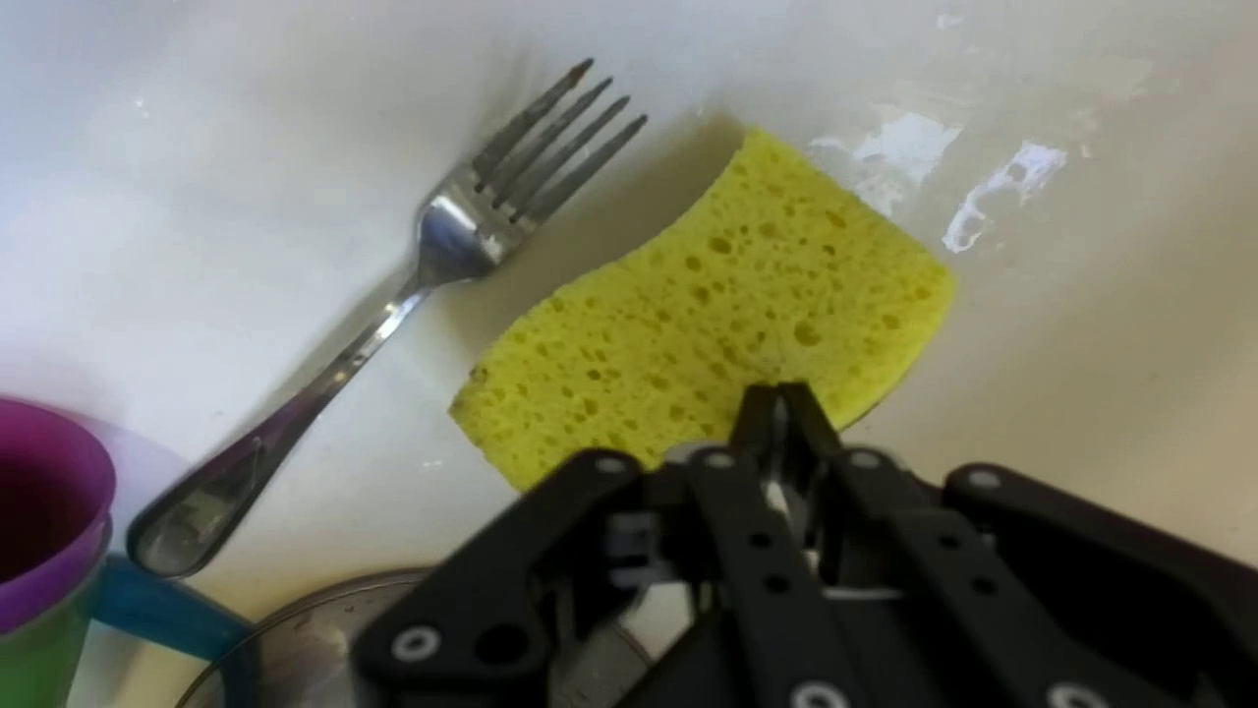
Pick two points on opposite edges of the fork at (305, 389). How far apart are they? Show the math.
Real size ≈ 20.4 cm
Edges: (134, 561), (598, 97)
Size in the image = √((598 − 134)² + (561 − 97)²) = 656 px
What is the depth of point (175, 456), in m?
0.221
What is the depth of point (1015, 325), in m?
0.243
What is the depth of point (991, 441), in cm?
25.9
